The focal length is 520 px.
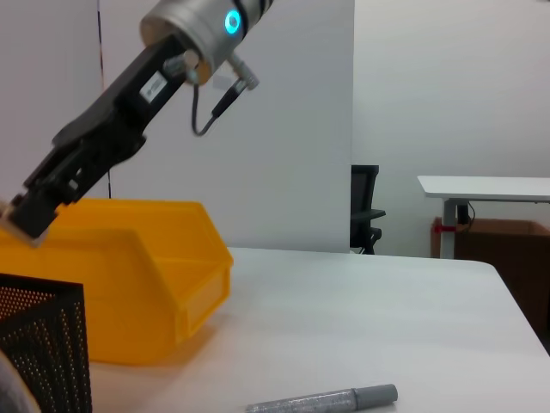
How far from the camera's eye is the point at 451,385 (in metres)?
0.413

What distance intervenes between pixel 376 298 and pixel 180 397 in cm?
28.2

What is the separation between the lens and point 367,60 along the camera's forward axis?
2.688 m

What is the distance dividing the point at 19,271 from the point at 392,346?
0.334 m

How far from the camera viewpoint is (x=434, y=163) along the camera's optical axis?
8.880ft

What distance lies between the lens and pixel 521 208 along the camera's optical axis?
2614 millimetres

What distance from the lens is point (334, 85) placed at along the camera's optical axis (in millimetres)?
792

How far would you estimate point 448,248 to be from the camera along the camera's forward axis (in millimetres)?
2248

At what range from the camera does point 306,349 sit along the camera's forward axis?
18.80 inches

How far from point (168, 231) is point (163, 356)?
132mm

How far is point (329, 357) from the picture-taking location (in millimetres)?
461

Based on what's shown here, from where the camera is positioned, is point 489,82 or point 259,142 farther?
point 489,82

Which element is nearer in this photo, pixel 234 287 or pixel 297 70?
pixel 234 287

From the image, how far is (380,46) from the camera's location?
266.1cm

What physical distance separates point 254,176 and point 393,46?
6.777 ft

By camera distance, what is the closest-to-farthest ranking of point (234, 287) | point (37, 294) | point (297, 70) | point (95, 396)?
1. point (37, 294)
2. point (95, 396)
3. point (234, 287)
4. point (297, 70)

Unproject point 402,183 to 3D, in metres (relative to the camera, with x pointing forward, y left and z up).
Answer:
(2.757, -0.700, 0.133)

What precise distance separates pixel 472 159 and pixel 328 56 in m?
2.102

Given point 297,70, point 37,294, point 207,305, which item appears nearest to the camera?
point 37,294

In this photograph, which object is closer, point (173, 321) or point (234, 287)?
point (173, 321)

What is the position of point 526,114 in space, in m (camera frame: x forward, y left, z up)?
(2.582, -1.255, 0.464)

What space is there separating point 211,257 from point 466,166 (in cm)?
239.9

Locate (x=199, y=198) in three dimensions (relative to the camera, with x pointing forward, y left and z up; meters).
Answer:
(0.865, 0.115, 0.018)
